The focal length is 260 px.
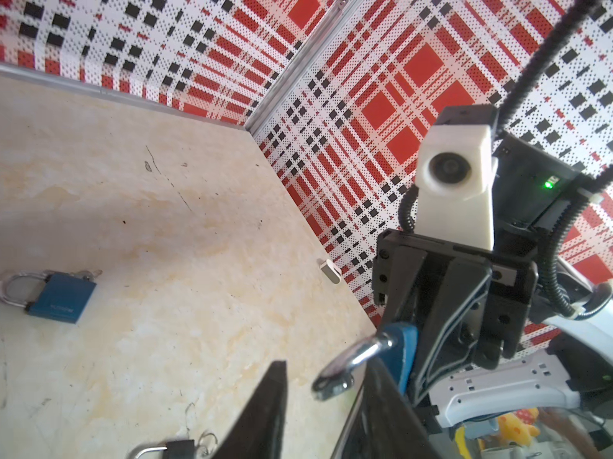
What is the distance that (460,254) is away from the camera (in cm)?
15.5

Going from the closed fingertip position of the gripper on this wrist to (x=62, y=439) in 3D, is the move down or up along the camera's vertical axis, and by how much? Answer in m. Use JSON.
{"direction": "down", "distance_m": 0.126}

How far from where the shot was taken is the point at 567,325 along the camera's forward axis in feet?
0.848

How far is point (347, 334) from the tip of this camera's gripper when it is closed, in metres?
0.559

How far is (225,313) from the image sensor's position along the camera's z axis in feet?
1.404

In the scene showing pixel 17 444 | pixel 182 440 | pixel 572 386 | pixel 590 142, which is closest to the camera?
pixel 17 444

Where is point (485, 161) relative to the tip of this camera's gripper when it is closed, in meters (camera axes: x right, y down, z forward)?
(0.082, -0.082, 0.027)

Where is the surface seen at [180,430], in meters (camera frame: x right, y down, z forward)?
(-0.142, 0.214, 0.309)

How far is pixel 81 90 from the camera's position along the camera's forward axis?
482 millimetres

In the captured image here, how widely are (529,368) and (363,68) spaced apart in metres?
0.709

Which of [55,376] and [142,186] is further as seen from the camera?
[142,186]

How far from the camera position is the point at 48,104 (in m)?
0.420

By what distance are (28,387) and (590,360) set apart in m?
0.629

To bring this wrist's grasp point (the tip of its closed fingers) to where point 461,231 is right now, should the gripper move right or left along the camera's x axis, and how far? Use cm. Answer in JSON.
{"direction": "right", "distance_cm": 9.7}

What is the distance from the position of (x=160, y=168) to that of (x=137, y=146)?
0.163 feet

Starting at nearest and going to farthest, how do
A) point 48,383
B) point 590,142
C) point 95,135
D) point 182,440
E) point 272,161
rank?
1. point 48,383
2. point 182,440
3. point 95,135
4. point 590,142
5. point 272,161

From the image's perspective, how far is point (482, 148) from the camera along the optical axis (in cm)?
11.8

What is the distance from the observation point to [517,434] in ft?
2.229

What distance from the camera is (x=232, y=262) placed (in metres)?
0.495

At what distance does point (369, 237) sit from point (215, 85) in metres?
0.568

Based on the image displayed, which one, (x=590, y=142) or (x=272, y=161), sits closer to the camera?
(x=590, y=142)

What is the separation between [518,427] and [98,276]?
1.030 m

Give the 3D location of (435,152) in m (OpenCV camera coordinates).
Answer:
(0.067, -0.037, 0.129)

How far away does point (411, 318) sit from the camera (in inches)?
5.53

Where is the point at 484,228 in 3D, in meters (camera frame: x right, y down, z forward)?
(0.112, -0.001, 0.154)

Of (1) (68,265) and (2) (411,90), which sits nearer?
(1) (68,265)

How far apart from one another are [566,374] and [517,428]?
0.541 metres
